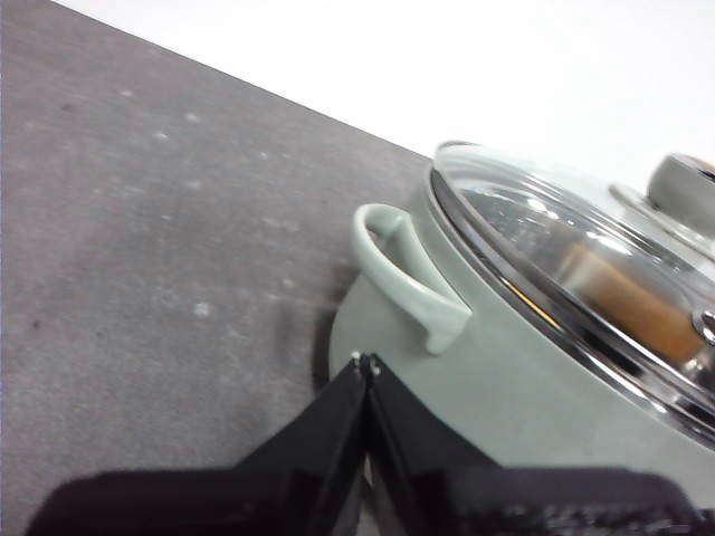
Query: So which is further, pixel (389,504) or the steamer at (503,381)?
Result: The steamer at (503,381)
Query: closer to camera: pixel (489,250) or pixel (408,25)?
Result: Pixel (489,250)
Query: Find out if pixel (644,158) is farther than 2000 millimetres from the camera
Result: No
